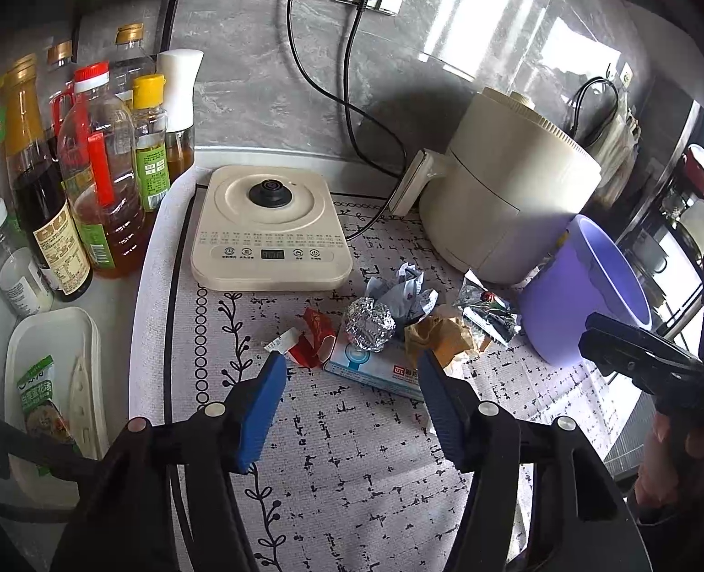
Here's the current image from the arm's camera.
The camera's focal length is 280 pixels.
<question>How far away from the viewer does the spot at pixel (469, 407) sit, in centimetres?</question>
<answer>7.8 cm</answer>
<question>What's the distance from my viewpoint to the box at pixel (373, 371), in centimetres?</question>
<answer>23.3 cm</answer>
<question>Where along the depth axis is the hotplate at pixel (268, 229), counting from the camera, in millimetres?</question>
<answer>303 mm</answer>
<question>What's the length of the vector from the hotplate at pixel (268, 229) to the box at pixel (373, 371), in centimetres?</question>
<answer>19.0 cm</answer>
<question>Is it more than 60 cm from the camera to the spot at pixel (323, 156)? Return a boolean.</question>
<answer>false</answer>
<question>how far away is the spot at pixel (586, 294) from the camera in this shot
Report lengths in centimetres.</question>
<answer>24.8 cm</answer>
